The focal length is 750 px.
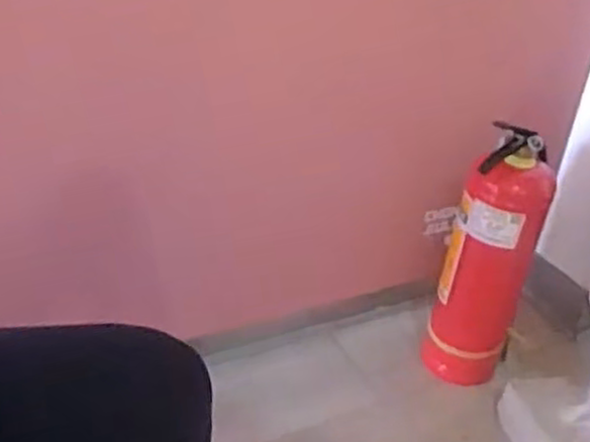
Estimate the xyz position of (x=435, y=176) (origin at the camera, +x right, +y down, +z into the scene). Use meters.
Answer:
(0.241, -0.077, 1.269)

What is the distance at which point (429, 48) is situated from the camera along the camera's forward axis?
1.138 meters

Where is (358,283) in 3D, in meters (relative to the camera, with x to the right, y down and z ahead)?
(0.114, 0.112, 1.338)

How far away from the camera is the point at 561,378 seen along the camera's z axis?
4.003 feet

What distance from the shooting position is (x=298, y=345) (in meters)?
1.308

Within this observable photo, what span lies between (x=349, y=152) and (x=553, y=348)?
1.778 feet

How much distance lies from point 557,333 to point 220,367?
65.0 centimetres

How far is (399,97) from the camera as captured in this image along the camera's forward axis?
118.4 centimetres

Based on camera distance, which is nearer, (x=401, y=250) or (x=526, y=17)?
(x=526, y=17)

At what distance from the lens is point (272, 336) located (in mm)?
1311

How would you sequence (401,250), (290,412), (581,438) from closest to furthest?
(581,438) < (290,412) < (401,250)

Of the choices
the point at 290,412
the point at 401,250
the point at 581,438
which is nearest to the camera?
the point at 581,438

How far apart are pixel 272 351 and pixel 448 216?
1.272 ft

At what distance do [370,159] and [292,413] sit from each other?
0.433m

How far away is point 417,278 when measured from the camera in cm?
135.6

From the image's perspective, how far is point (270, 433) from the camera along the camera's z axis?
1163 millimetres

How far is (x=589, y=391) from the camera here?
112.2 cm

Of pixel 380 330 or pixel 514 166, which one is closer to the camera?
pixel 514 166

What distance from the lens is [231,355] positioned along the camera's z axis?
1278mm

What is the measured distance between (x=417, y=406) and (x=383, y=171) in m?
0.392

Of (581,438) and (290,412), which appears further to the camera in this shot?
(290,412)

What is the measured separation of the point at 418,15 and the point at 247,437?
2.277 ft

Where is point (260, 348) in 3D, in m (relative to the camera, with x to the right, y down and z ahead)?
(-0.060, 0.222, 1.293)
